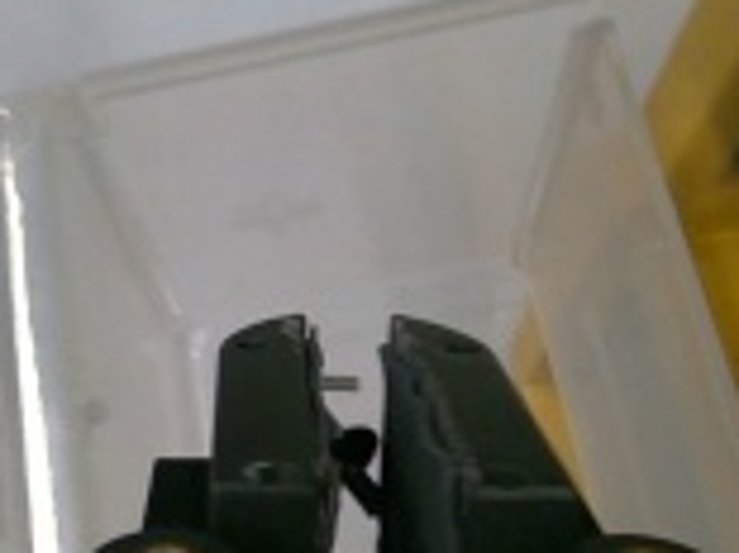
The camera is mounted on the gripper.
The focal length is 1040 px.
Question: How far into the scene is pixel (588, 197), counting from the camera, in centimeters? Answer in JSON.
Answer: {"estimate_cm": 14.9}

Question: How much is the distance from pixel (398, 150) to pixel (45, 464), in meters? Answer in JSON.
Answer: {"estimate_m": 0.072}

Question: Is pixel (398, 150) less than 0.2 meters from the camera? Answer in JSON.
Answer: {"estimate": true}

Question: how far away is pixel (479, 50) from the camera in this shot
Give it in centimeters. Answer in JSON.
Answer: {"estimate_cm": 13.5}

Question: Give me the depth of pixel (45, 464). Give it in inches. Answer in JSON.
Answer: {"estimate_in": 4.2}

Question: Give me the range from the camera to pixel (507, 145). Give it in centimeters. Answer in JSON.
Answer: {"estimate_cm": 16.1}

